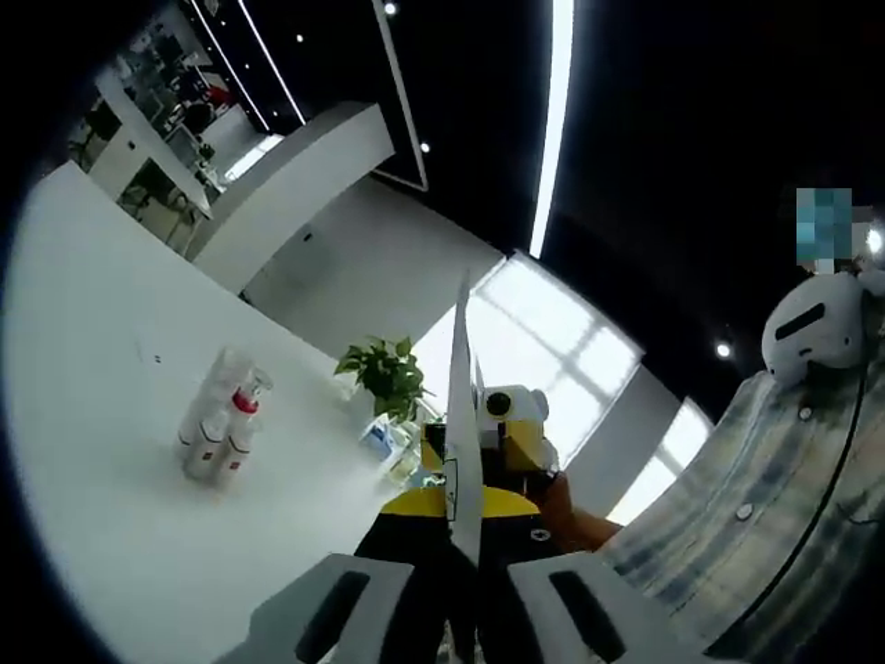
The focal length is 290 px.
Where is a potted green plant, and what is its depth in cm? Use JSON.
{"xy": [385, 365], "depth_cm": 108.0}
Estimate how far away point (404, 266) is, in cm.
295.0
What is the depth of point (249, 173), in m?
1.857
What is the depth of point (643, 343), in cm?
255.5
